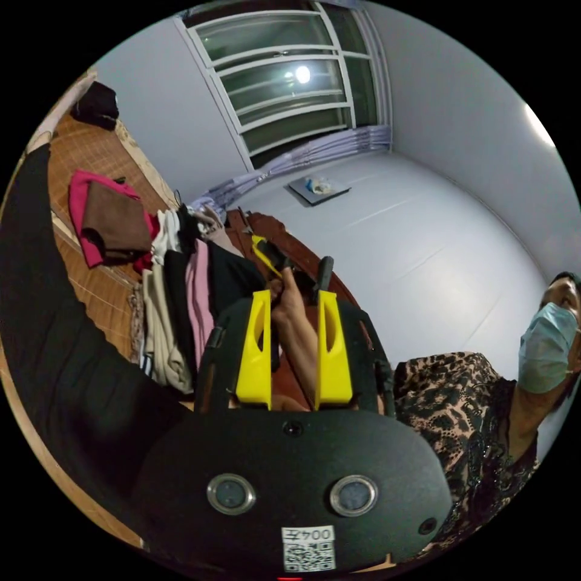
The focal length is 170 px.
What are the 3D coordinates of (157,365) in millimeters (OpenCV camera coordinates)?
(-296, 150, 281)

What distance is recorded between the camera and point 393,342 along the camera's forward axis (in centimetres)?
102.5

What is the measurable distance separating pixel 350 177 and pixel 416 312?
1.768 meters

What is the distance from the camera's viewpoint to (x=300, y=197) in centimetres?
176.0

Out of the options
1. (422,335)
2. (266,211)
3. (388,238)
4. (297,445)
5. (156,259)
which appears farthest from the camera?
(266,211)

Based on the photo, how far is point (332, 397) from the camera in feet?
0.202

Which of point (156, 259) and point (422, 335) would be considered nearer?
point (156, 259)

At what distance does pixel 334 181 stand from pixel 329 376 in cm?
224.3

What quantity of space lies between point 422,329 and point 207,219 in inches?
55.53

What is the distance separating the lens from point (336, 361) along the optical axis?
7.4 centimetres

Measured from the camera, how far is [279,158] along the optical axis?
163.3 centimetres

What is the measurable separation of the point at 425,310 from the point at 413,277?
0.281 metres

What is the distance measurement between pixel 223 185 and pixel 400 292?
6.556ft

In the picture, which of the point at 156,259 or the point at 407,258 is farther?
the point at 407,258

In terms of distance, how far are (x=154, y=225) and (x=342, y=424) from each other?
0.777 meters

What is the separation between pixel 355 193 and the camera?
1.628 m

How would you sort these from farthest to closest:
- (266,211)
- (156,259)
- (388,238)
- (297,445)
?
(266,211) > (388,238) > (156,259) > (297,445)

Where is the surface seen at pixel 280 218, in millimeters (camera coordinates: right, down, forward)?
(-134, -811, 1677)

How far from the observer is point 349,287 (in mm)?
1263

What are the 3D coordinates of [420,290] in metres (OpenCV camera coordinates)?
(0.980, -0.044, 1.096)

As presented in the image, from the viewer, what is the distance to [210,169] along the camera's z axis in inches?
57.17

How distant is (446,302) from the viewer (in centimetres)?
99.6

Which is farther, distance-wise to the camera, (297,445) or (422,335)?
(422,335)
